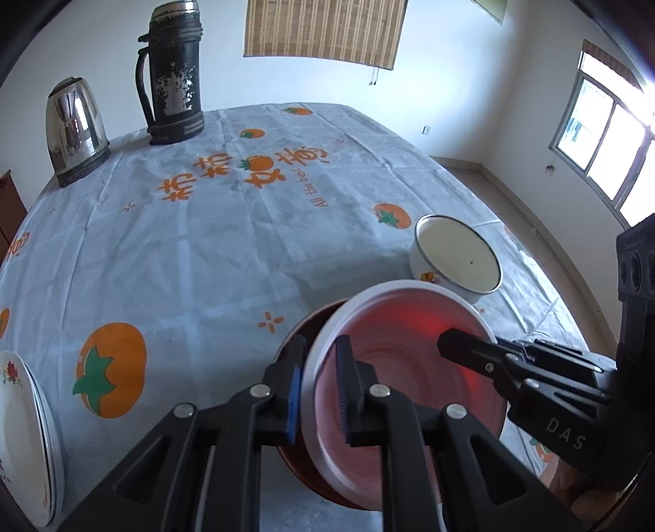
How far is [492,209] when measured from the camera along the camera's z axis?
212.2 centimetres

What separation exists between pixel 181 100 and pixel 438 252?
53.0 cm

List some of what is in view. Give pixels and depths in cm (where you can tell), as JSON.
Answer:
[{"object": "dark red bowl", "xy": [315, 323]}, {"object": "light tablecloth", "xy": [205, 246], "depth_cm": 24.3}, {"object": "steel kettle", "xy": [74, 131]}, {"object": "translucent white plastic bowl", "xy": [401, 368], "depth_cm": 15.9}, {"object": "tall black thermos", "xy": [174, 74]}, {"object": "white enamel bowl", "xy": [455, 254], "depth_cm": 26.4}]

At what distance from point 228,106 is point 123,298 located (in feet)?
5.736

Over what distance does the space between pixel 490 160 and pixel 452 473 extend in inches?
145.78

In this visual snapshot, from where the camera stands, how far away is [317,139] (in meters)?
0.447

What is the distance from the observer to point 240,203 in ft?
0.953

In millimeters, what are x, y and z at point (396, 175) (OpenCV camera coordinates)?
(133, -183, 396)

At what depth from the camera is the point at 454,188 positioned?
1.340 feet

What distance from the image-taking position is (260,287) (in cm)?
22.2

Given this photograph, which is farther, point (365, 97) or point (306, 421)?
point (365, 97)

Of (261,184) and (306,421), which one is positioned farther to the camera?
(261,184)

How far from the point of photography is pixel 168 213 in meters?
0.267

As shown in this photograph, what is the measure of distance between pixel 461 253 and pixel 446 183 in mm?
232

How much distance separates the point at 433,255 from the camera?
0.269 meters

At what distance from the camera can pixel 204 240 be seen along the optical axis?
247mm

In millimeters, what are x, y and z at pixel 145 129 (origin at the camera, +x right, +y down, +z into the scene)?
(-477, -409, 464)

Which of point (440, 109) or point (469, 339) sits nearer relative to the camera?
point (469, 339)
